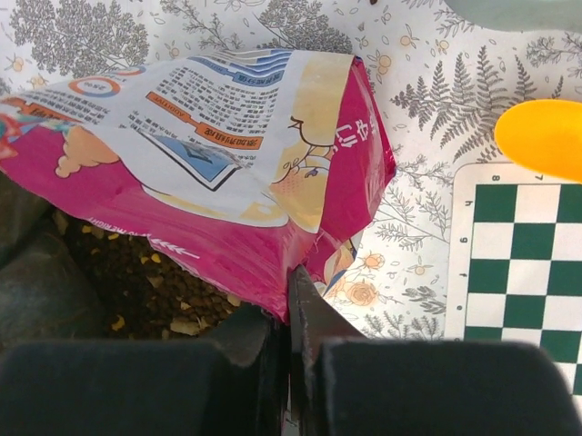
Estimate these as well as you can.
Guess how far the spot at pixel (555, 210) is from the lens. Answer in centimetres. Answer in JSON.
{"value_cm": 36.7}
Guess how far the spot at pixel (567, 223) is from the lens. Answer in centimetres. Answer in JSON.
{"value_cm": 36.8}
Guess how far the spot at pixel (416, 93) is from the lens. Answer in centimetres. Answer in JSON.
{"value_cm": 36.3}
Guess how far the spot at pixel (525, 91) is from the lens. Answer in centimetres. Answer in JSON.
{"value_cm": 34.8}
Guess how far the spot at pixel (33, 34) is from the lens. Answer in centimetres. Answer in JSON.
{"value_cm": 40.7}
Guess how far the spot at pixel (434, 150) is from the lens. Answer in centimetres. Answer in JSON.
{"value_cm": 37.2}
